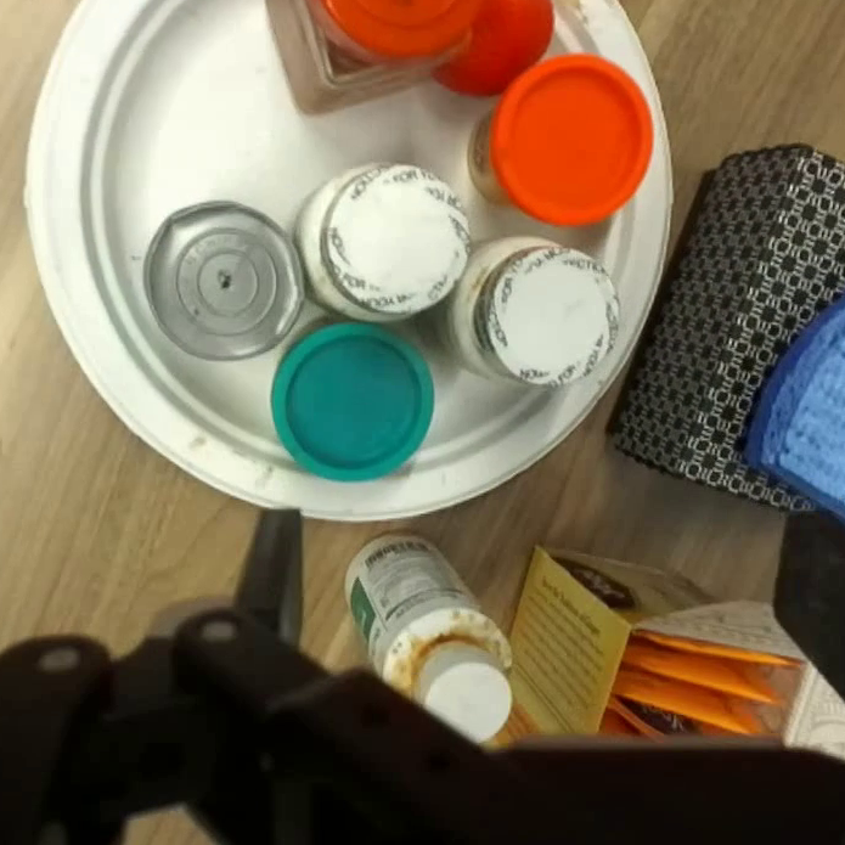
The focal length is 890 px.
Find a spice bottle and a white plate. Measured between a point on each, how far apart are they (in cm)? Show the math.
Spice bottle: pixel (439, 651), depth ≈ 26.4 cm
White plate: pixel (169, 128), depth ≈ 29.8 cm
Difference in the image plane ≈ 18.8 cm
Depth difference = 29.8 - 26.4 = 3.4 cm
Total distance = √(difference in the image plane² + depth difference²) = √(18.8² + 3.4²) = 19.1 cm
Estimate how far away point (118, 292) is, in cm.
29.5
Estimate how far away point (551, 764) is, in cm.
9.0
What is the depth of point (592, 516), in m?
0.357
